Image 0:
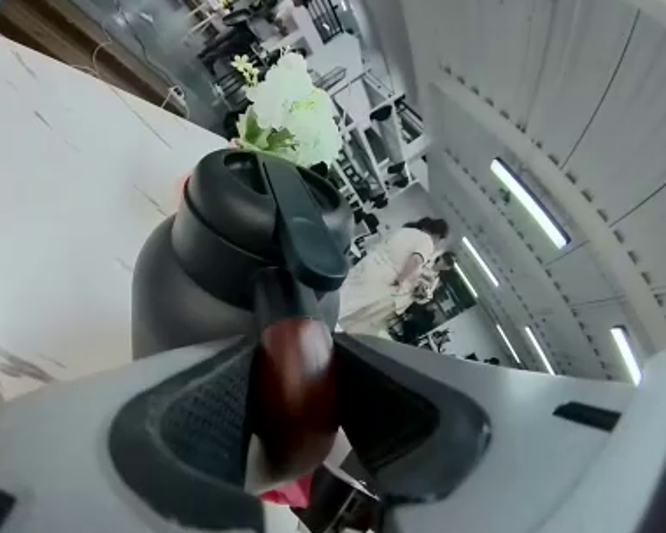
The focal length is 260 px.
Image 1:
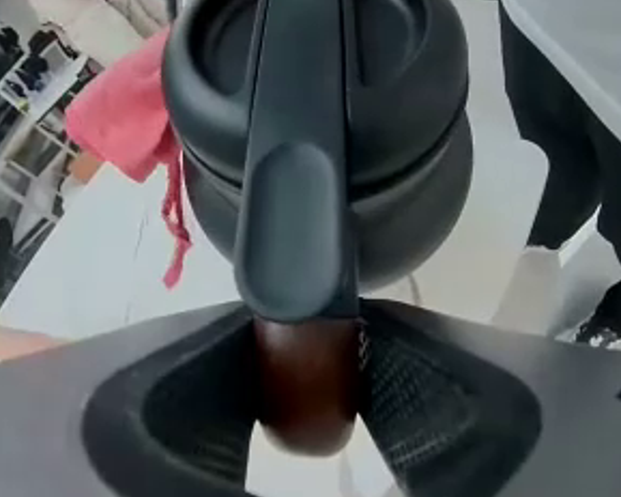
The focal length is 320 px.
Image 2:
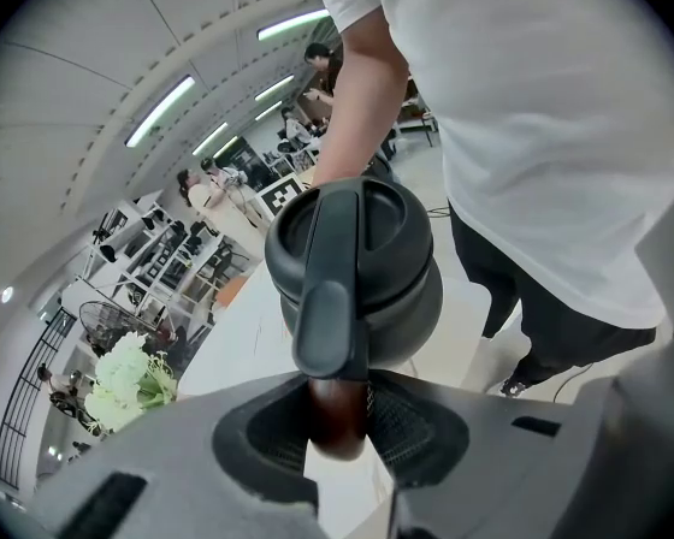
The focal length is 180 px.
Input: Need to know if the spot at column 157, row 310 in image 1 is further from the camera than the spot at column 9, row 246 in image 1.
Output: No
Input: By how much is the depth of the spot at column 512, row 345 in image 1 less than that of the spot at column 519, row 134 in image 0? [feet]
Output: 7.6
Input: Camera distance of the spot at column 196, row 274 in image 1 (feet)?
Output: 1.2
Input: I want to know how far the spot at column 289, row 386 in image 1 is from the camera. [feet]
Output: 0.3
